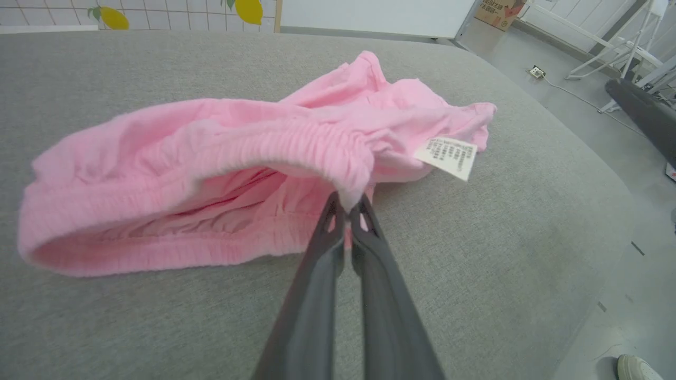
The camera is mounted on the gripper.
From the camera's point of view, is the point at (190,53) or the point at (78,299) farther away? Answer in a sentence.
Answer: Of the point at (78,299) and the point at (190,53), the one sitting further away is the point at (190,53).
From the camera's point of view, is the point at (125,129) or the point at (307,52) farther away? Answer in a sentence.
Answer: Of the point at (307,52) and the point at (125,129), the one sitting further away is the point at (307,52).
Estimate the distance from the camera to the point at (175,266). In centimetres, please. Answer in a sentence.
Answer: The image puts the point at (175,266) at a depth of 13.9cm.
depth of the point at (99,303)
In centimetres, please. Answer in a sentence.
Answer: The distance between the lens and the point at (99,303) is 11.9cm.
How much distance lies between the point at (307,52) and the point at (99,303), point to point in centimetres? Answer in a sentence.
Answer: Measured point to point, the point at (307,52) and the point at (99,303) are 31.3cm apart.
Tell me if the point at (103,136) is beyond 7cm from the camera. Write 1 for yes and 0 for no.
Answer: 1
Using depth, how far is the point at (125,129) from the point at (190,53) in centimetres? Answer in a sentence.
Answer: The estimated distance from the point at (190,53) to the point at (125,129) is 15.7cm.
